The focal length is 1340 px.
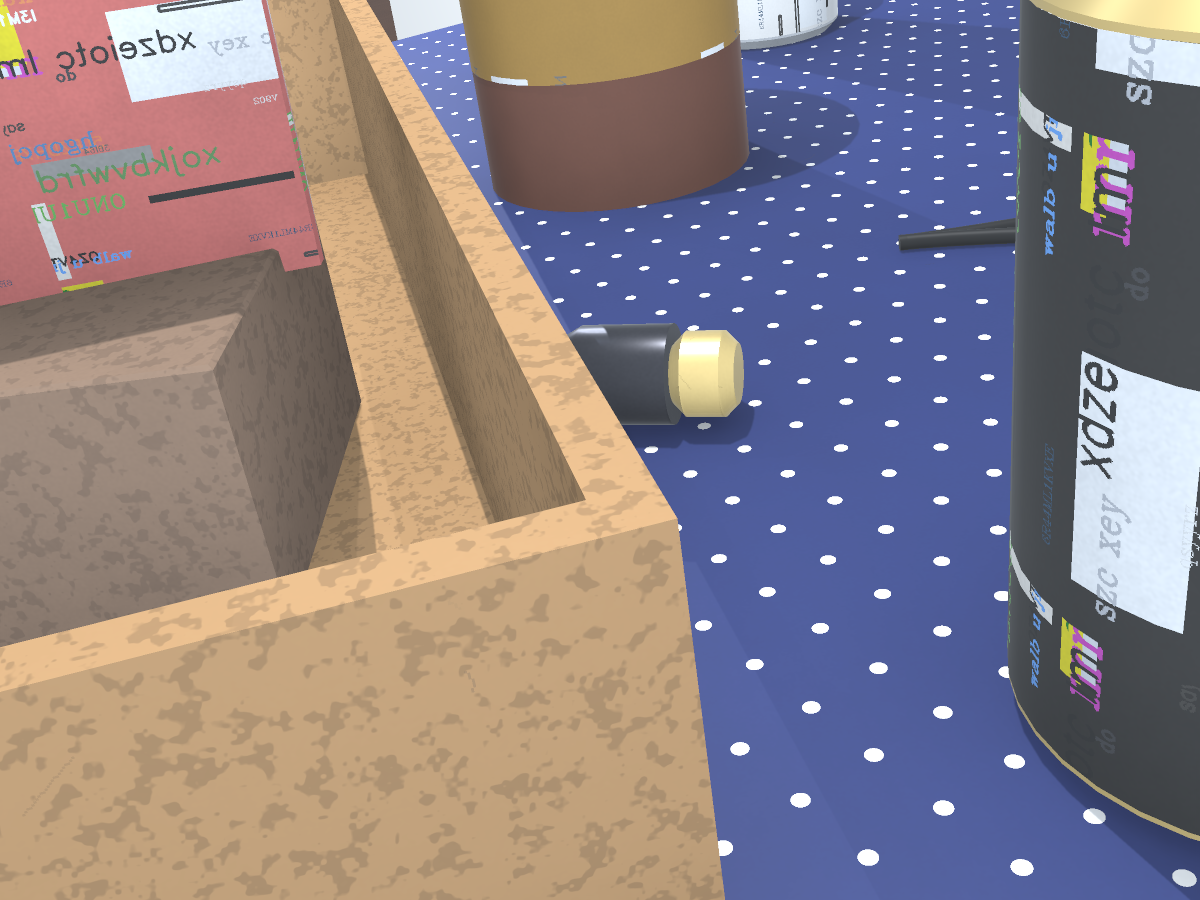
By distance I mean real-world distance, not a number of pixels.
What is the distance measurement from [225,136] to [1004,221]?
0.209m

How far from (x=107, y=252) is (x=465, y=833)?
0.162 m

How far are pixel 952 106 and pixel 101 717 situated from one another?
40.9 centimetres

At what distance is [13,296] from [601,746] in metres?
0.174

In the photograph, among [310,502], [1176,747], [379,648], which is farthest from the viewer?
[310,502]

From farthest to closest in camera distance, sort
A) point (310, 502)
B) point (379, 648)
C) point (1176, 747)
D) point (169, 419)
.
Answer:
1. point (310, 502)
2. point (169, 419)
3. point (1176, 747)
4. point (379, 648)

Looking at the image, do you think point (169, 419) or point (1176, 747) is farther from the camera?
point (169, 419)

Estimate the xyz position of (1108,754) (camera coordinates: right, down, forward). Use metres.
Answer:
(0.067, 0.040, 0.177)

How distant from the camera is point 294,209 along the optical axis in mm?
258

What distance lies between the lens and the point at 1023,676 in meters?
0.193

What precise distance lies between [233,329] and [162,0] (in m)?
0.057

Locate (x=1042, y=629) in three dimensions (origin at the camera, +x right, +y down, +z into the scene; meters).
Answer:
(0.060, 0.024, 0.183)

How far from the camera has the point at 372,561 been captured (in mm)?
125

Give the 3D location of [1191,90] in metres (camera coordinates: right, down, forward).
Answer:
(0.058, -0.035, 0.131)

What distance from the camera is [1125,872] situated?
0.175 m

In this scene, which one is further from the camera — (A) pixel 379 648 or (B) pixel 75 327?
(B) pixel 75 327

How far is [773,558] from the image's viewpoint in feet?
0.808

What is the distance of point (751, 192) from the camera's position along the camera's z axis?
417 millimetres

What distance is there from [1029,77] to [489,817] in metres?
0.102

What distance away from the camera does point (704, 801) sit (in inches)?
5.57

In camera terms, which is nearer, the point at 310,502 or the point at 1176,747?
the point at 1176,747

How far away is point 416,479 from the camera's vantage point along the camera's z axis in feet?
0.929

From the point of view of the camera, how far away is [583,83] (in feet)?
1.314
